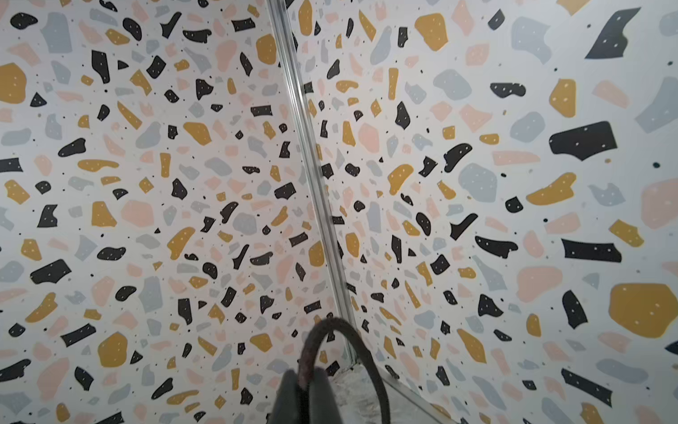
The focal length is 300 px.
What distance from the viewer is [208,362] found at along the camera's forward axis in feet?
2.214

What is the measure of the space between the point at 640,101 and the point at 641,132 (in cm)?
2.9

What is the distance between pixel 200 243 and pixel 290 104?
0.391 metres

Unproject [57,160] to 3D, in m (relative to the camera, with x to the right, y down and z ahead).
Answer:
(-0.533, -0.091, 0.510)

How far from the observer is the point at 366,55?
57.7 cm

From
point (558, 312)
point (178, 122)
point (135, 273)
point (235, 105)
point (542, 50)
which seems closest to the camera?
point (542, 50)

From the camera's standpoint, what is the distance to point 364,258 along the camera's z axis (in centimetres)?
75.6

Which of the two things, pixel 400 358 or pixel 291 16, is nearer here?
pixel 291 16

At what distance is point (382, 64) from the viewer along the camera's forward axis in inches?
21.82

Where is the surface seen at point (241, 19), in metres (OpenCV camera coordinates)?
(-0.232, -0.421, 0.683)

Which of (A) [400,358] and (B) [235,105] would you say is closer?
(B) [235,105]

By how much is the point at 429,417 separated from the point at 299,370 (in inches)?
27.94

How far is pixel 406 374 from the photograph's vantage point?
757 mm

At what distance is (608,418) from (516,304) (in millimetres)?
158

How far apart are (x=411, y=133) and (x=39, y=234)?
70.2 cm

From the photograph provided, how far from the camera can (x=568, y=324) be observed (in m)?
0.443

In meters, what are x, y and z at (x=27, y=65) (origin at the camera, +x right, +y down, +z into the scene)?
(-0.565, -0.250, 0.483)

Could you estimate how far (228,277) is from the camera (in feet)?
2.290

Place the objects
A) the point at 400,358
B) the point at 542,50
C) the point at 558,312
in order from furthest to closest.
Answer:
the point at 400,358
the point at 558,312
the point at 542,50

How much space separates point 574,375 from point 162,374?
73.9 centimetres

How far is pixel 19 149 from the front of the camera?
0.479 metres

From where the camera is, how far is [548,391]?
49.2 cm
